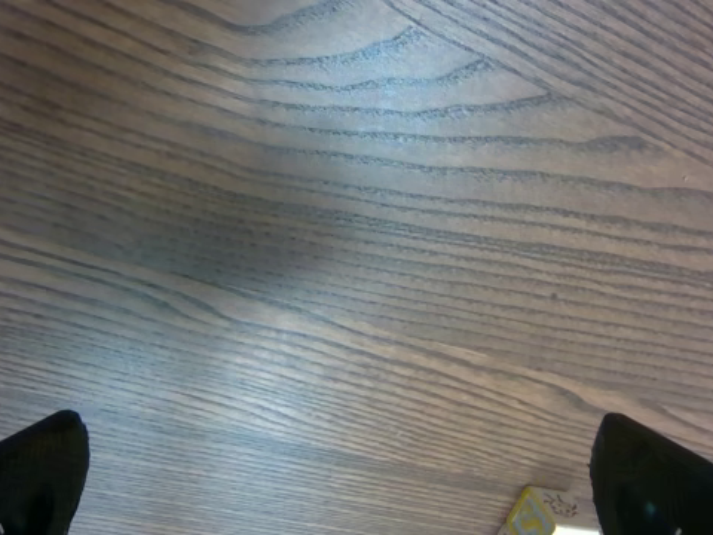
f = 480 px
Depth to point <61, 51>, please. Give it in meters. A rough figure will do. 0.16 meters
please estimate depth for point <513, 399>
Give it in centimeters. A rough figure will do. 26 centimeters
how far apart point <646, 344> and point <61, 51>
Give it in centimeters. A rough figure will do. 30 centimeters
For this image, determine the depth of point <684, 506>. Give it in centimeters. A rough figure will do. 7 centimeters
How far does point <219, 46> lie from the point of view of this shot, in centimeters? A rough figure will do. 17 centimeters
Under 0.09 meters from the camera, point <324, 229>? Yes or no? no
